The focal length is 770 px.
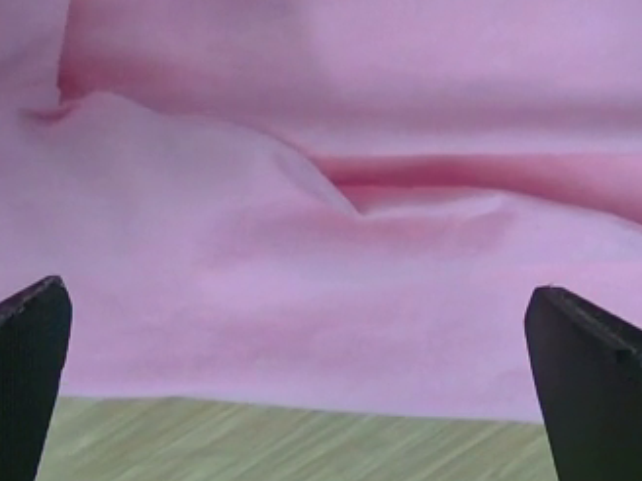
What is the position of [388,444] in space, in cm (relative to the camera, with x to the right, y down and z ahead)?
(2.6, 7.8, 29.7)

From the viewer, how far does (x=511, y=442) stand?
319 millimetres

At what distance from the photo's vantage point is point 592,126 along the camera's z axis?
0.843 ft

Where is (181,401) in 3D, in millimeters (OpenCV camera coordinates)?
(-47, 53, 259)

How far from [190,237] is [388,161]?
2.48 inches

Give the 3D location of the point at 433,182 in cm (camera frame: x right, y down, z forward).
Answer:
(3.5, -1.8, 24.1)

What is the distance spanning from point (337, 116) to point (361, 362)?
8.3cm

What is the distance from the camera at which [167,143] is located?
0.21 meters

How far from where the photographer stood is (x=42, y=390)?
13.4 centimetres

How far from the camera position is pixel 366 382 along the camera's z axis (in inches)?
10.20

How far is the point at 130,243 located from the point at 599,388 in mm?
142

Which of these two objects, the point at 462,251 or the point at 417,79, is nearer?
the point at 417,79

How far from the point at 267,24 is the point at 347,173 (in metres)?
0.05

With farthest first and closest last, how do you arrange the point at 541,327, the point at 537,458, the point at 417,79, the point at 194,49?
1. the point at 537,458
2. the point at 417,79
3. the point at 194,49
4. the point at 541,327

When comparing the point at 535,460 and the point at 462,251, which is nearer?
the point at 462,251

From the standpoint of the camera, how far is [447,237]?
0.816 feet

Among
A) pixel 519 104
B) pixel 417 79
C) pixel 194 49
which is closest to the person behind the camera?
pixel 194 49

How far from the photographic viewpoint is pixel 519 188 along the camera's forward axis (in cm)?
25.5

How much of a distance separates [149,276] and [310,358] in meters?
0.06

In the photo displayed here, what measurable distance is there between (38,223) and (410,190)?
0.11 meters

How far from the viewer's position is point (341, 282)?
241 mm

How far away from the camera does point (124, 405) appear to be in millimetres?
252

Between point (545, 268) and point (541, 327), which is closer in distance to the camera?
point (541, 327)
